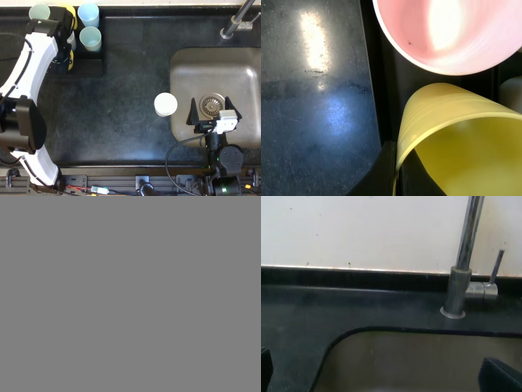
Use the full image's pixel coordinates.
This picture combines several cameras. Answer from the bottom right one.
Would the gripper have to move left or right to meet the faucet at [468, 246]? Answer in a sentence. Measured against the claw, the faucet at [468, 246] lies right.
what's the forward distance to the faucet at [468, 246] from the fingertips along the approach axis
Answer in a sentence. To be level with the faucet at [468, 246], the gripper must still advance 29.6 centimeters.
